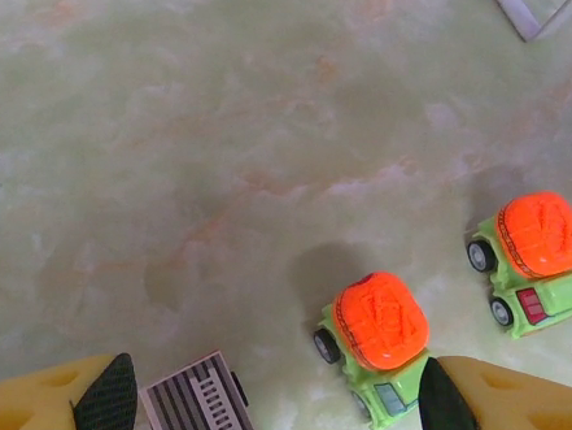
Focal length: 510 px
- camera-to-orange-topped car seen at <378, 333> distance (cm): 16.3
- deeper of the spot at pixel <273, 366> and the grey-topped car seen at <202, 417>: spot at pixel <273, 366>
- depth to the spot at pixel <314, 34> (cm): 23.6
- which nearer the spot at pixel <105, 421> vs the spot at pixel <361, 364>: spot at pixel <105, 421>
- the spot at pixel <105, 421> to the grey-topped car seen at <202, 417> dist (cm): 7.2
